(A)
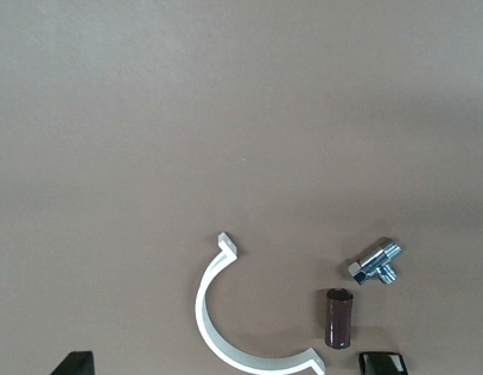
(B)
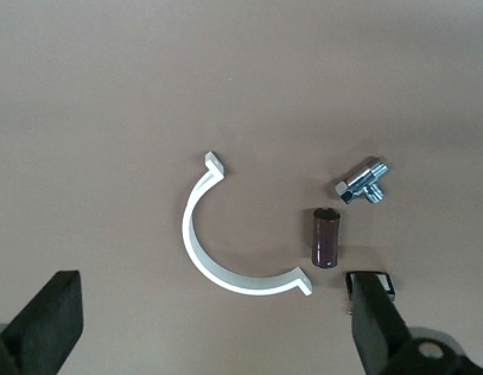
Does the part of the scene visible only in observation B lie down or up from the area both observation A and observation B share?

Down.

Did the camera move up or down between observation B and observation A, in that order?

Up.

